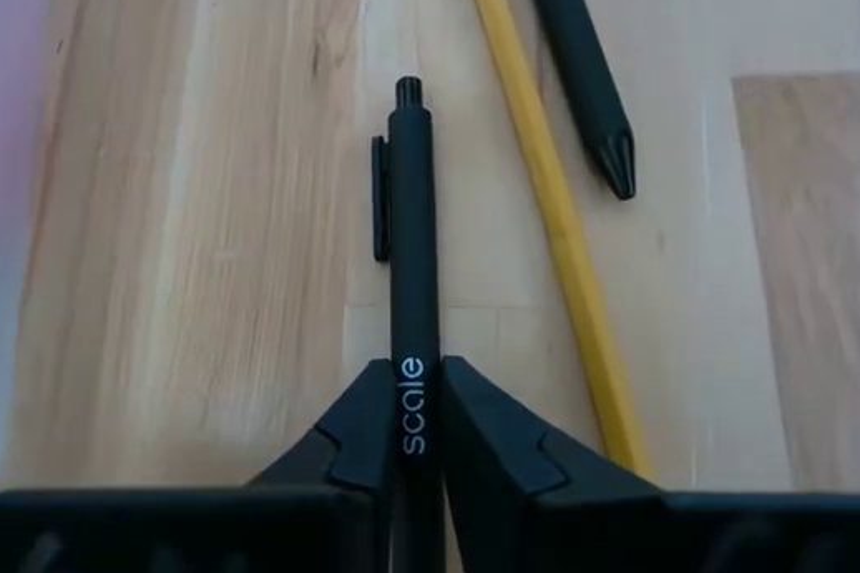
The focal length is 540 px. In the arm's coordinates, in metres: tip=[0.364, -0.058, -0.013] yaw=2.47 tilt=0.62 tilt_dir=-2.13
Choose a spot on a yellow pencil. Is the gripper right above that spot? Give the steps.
Yellow pencil: pixel (561, 258)
Going straight down, the gripper lands at: (422, 389)
Offset right in the picture ≈ 0.027 m
Offset up in the picture ≈ 0.024 m
Picture right, in the arm's axes = (cos(yaw), sin(yaw)) = (cos(2.47), sin(2.47)) = (-0.783, 0.622)
Picture up, in the arm's axes = (-sin(yaw), cos(yaw)) = (-0.622, -0.783)
Move = offset right × picture right + offset up × picture up = 0.027 × (-0.783, 0.622) + 0.024 × (-0.622, -0.783) = (-0.036, -0.002) m
Target = tip + move = (0.364, -0.058) + (-0.036, -0.002) = (0.328, -0.060) m
Length of the move = √((-0.036)² + (-0.002)²) = 0.036 m
Lined up (within 0.02 m)? 0.036 ≥ 0.02, so no
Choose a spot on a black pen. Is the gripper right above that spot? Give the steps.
Black pen: pixel (410, 239)
Going straight down, the gripper lands at: (422, 389)
Offset right in the picture ≈ -0.002 m
Offset up in the picture ≈ 0.027 m
Picture right, in the arm's axes = (cos(yaw), sin(yaw)) = (cos(2.47), sin(2.47)) = (-0.783, 0.622)
Picture up, in the arm's axes = (-sin(yaw), cos(yaw)) = (-0.622, -0.783)
Move = offset right × picture right + offset up × picture up = -0.002 × (-0.783, 0.622) + 0.027 × (-0.622, -0.783) = (-0.015, -0.022) m
Target = tip + move = (0.364, -0.058) + (-0.015, -0.022) = (0.349, -0.080) m
Length of the move = √((-0.015)² + (-0.022)²) = 0.027 m
Lined up (within 0.02 m)? 0.027 ≥ 0.02, so no
